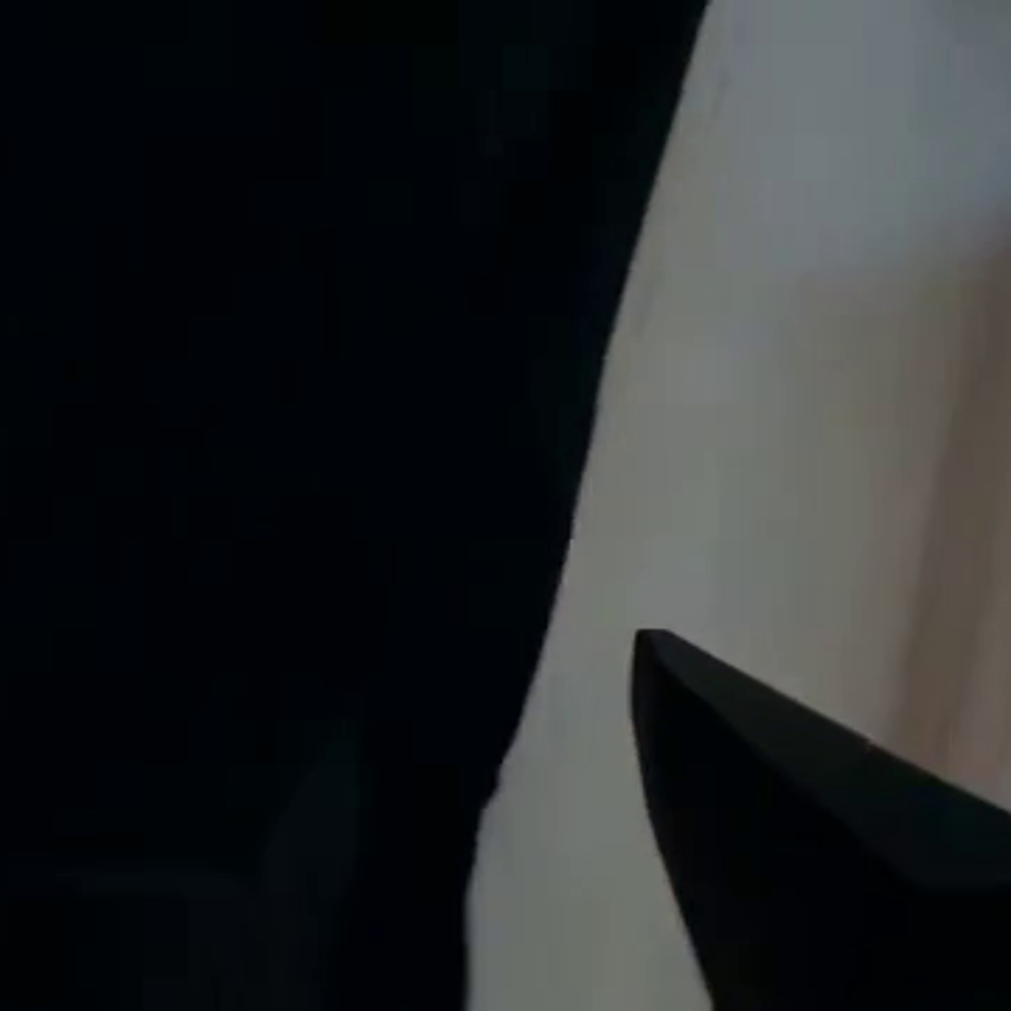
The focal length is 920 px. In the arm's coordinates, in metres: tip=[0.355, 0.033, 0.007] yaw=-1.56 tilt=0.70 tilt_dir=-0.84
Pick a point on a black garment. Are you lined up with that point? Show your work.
Black garment: pixel (71, 313)
Going straight down, the gripper lands at: (431, 656)
Offset right in the image ~ -0.048 m
Offset up in the image ~ 0.040 m
Image right, in the arm's axes = (cos(yaw), sin(yaw)) = (cos(-1.56), sin(-1.56)) = (0.011, -1.000)
Image up, in the arm's axes = (-sin(yaw), cos(yaw)) = (1.000, 0.011)
Move = offset right * image right + offset up * image up = -0.048 * (0.011, -1.000) + 0.040 * (1.000, 0.011) = (0.039, 0.048) m
Target = tip + move = (0.355, 0.033) + (0.039, 0.048) = (0.394, 0.081) m
Distance to move = sqrt(0.039**2 + 0.048**2) = 0.062 m
Lined up (within 0.02 m)? 0.062 >= 0.02, so no
